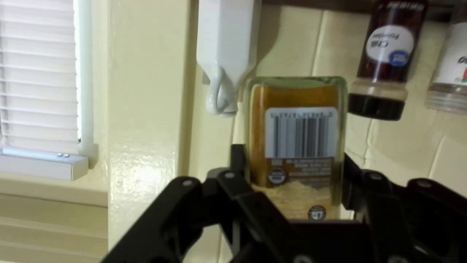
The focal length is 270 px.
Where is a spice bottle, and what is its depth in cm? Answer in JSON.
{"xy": [296, 111], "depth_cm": 12.5}
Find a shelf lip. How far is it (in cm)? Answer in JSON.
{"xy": [443, 11], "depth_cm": 28.0}
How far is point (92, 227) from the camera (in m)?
0.47
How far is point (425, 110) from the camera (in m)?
0.32
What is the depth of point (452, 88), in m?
0.27
